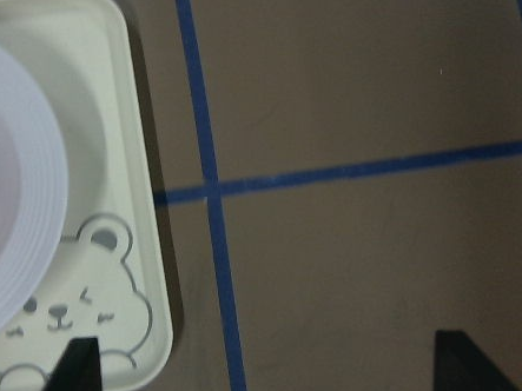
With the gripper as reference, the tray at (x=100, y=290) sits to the left.
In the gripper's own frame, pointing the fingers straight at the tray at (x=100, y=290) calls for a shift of 9 cm to the left and 5 cm down.
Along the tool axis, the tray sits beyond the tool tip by 19 cm.
